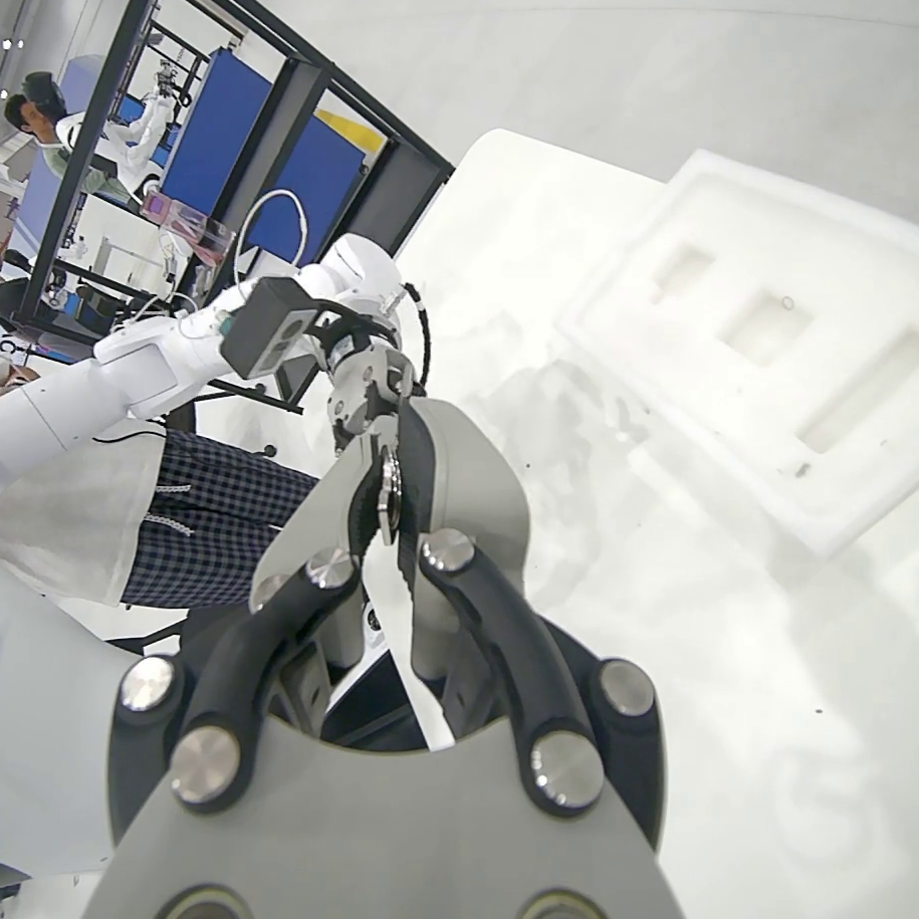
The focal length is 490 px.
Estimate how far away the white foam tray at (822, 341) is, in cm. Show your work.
Real size ≈ 20.4 cm
Edges: (707, 451), (904, 221)
Size in pixels = √((904 − 707)² + (451 − 221)²) = 303 px
Depth = focal length × real size / size in pixels = 490 × 20.4 / 303 = 33.0 cm
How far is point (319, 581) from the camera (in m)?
0.08
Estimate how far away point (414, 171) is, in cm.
121.5
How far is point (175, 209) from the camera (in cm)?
106.1
